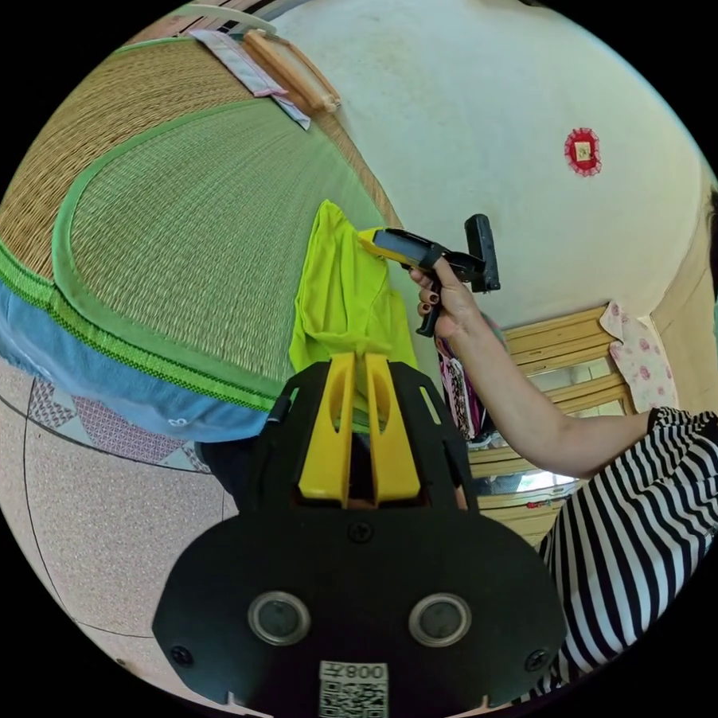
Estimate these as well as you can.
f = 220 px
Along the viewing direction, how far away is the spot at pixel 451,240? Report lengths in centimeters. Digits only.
112.9
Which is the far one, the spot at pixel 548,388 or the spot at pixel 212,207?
spot at pixel 548,388
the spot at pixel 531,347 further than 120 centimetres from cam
yes
